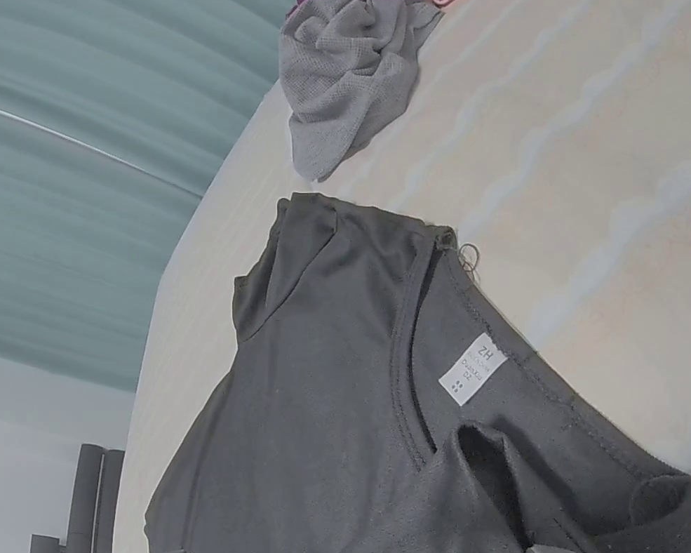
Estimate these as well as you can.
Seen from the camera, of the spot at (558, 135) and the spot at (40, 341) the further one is the spot at (40, 341).
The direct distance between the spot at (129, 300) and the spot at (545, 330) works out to 85.4 inches.
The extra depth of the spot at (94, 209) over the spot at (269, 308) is 46.5 inches.
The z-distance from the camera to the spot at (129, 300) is 74.0 inches.
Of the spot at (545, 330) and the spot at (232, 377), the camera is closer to the spot at (545, 330).
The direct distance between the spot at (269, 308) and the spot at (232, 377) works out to 3.5 inches.
